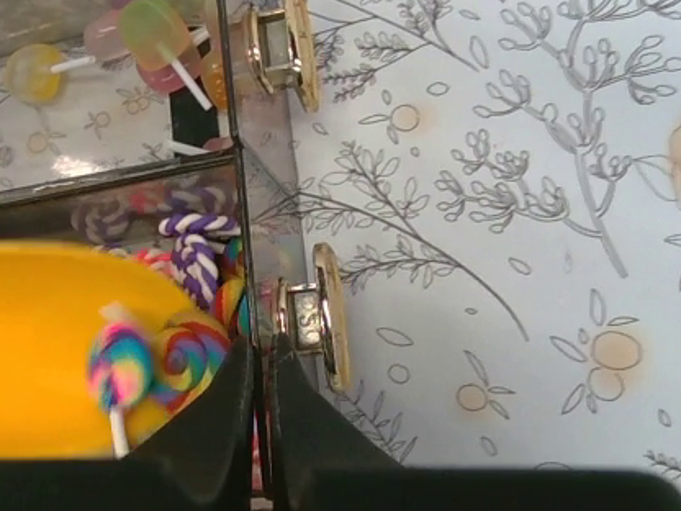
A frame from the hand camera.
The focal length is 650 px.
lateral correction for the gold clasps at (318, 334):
right
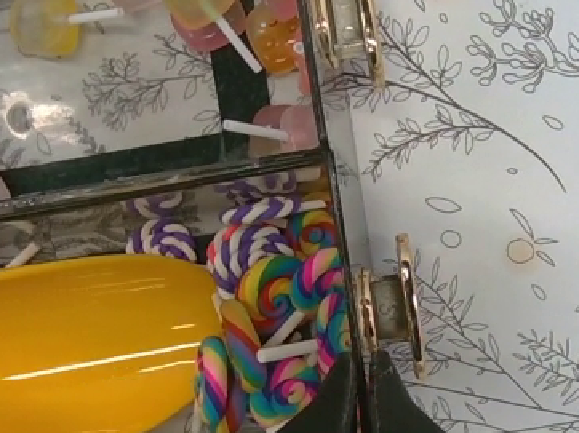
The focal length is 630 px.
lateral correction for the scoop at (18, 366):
left
